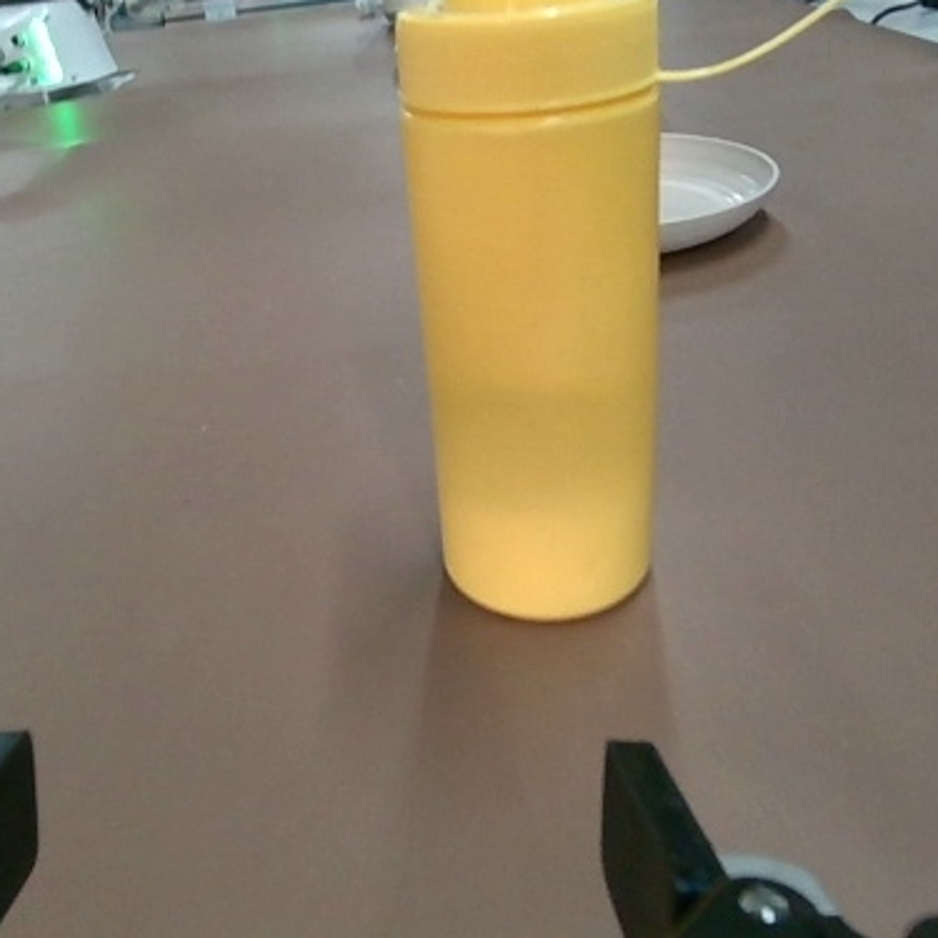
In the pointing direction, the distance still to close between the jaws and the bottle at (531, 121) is 5.4 cm.
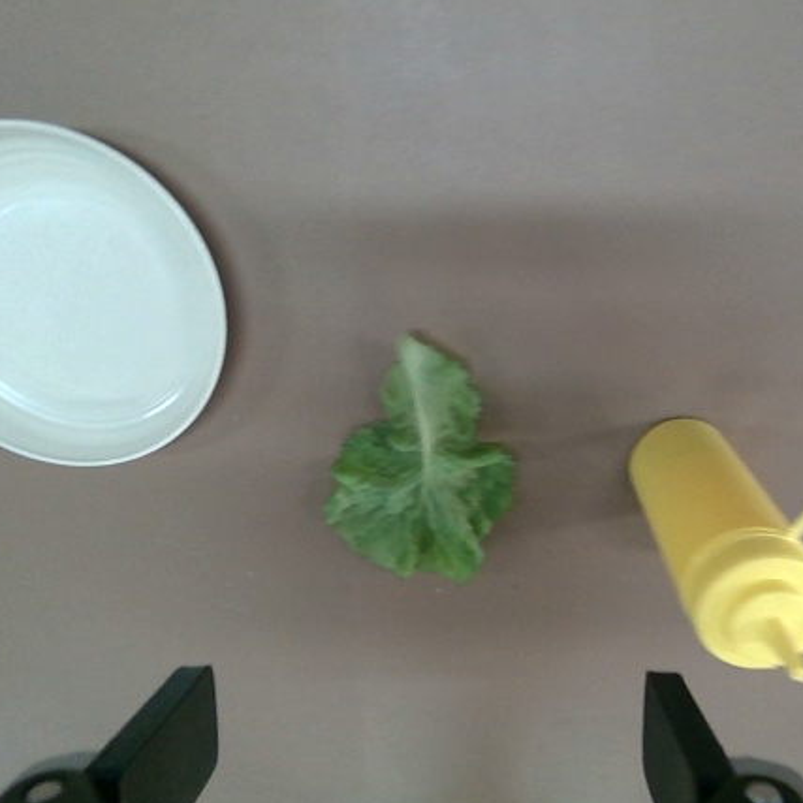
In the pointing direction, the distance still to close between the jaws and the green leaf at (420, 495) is 30.1 cm.
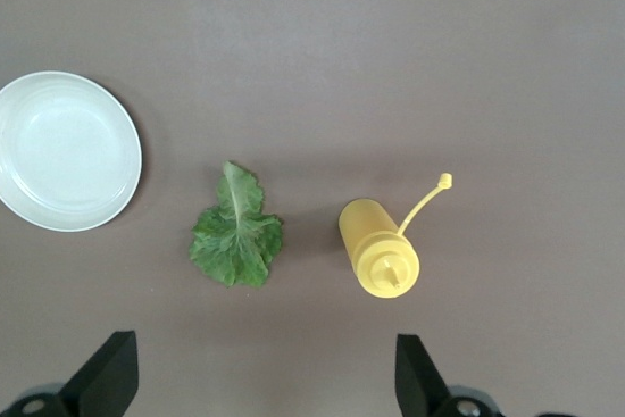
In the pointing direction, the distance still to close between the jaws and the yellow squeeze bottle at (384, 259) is 25.0 cm.
